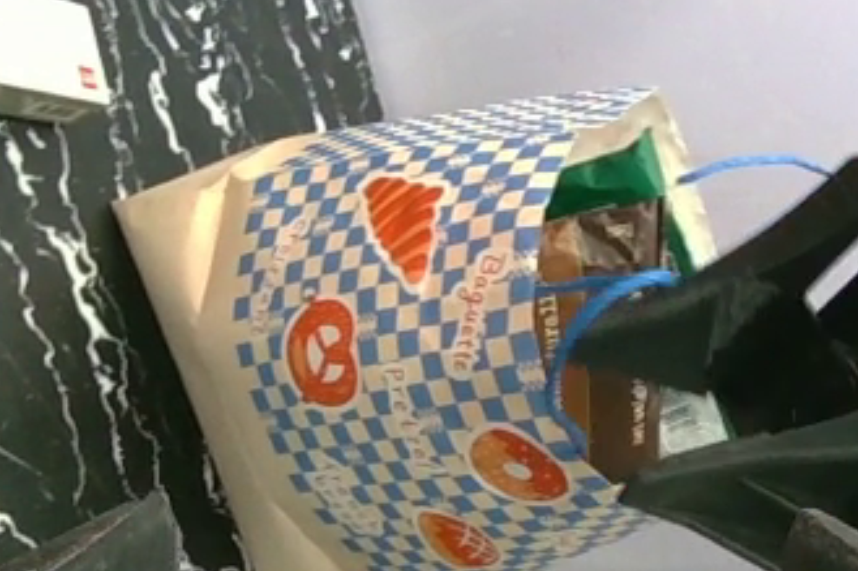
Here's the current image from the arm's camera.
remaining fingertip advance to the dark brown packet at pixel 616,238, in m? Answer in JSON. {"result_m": 0.271}
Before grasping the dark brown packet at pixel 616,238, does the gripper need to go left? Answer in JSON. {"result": false}
